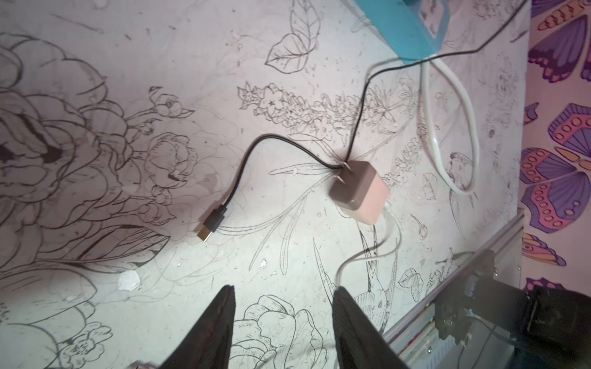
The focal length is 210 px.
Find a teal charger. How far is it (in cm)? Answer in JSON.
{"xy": [411, 23], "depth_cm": 18.8}
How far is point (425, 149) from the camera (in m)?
0.27
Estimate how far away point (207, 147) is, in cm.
13.9
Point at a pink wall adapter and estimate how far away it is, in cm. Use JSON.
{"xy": [360, 192], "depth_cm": 17.7}
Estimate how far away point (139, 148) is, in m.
0.12
